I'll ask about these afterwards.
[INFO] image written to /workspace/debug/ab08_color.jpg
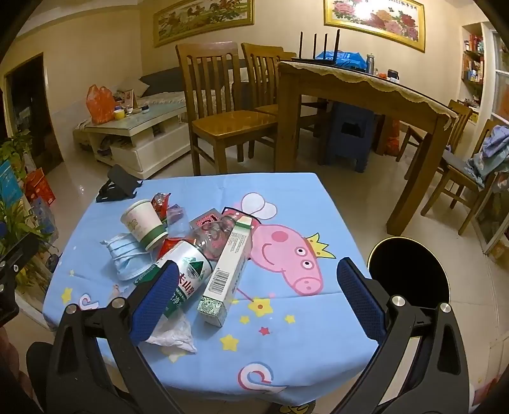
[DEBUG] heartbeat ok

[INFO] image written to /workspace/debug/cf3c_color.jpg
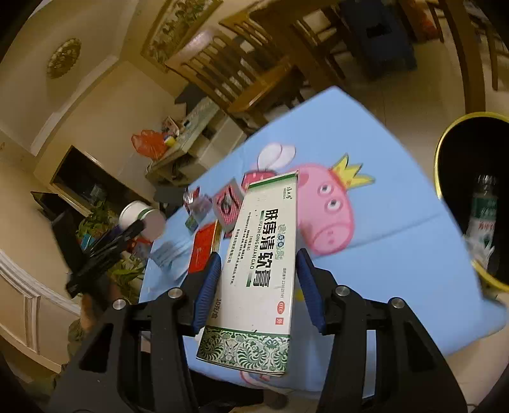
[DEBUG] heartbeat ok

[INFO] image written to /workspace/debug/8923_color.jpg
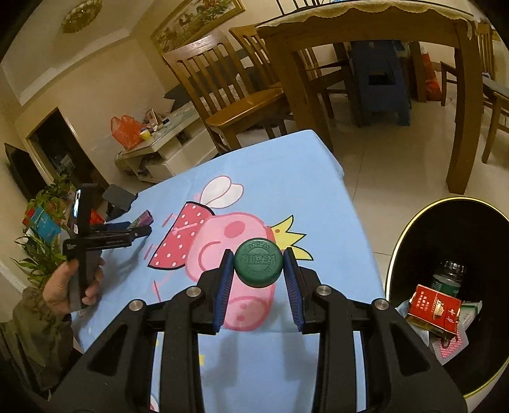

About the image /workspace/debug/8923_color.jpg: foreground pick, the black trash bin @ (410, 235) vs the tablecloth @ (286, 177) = the black trash bin
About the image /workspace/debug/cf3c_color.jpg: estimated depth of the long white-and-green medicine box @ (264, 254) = 10.8 cm
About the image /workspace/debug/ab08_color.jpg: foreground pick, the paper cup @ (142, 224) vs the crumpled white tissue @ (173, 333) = the crumpled white tissue
